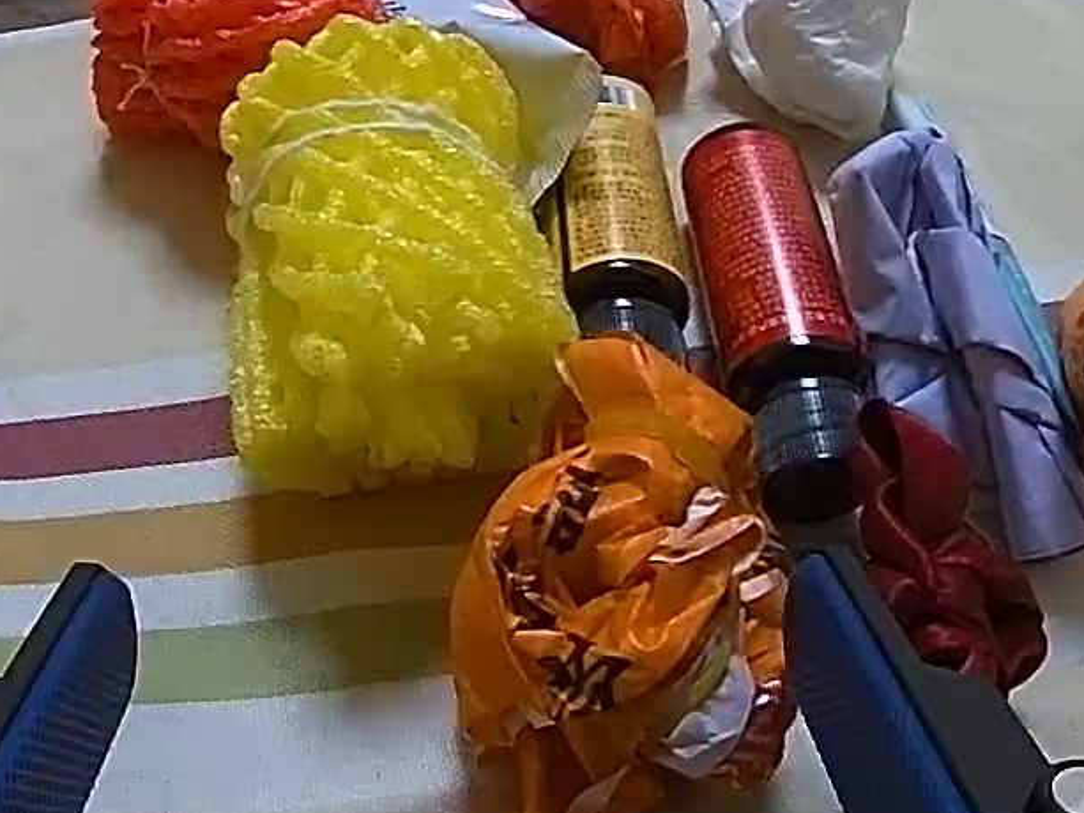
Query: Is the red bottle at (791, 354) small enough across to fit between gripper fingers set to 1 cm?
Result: no
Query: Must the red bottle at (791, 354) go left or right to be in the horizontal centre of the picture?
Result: left
